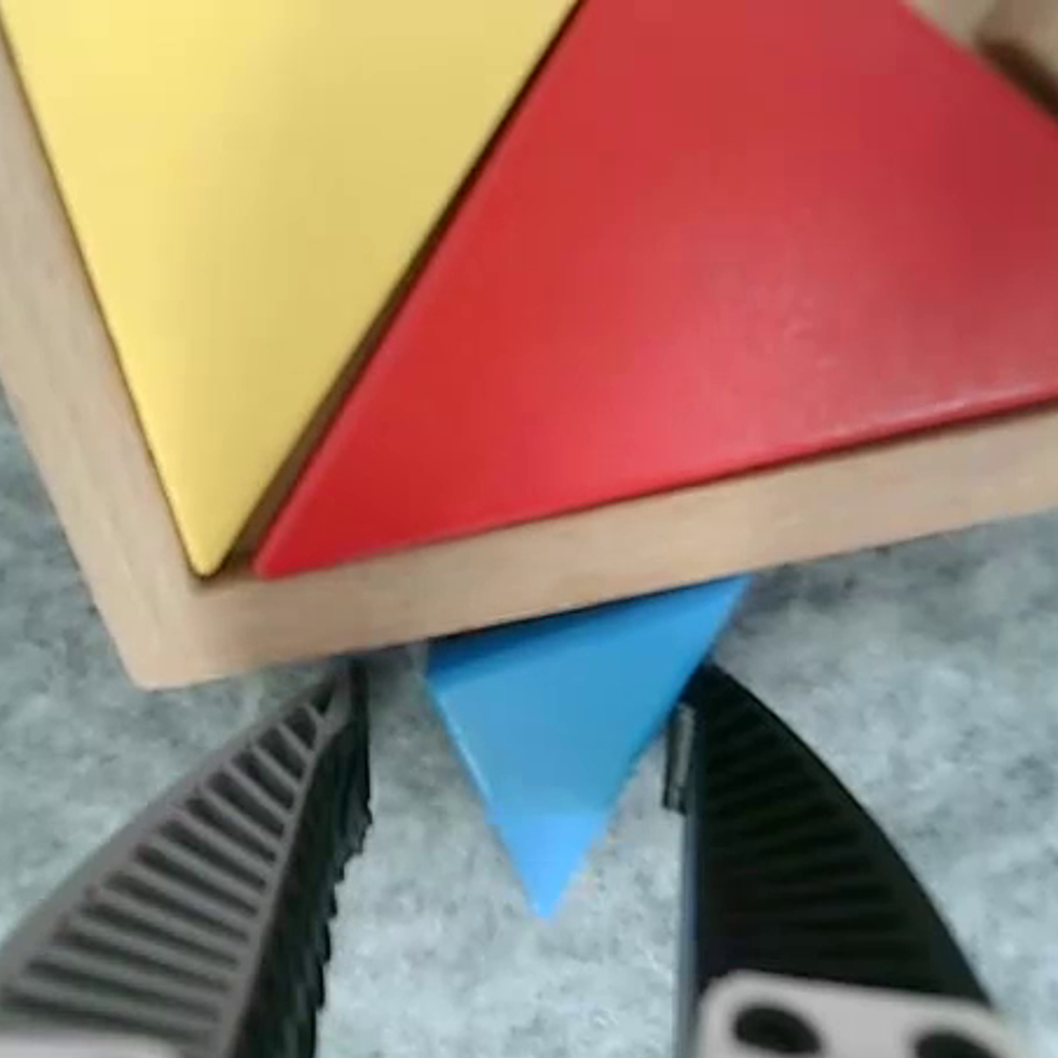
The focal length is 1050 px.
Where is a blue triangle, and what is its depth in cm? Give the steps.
Location: (555, 703)
Endpoints: (458, 637), (644, 747)
Size in pixels = √((644 - 458)² + (747 - 637)²) = 216 px
Physical size ≈ 2.4 cm
Distance from the camera = focal length · physical size / size in pixels = 1050 · 2.4 / 216 = 11.7 cm
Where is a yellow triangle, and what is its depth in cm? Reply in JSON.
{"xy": [258, 157], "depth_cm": 8.8}
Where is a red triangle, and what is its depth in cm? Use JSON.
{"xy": [761, 232], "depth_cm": 9.3}
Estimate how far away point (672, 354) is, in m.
0.097
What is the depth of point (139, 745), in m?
0.124
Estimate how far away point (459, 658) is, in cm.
11.4
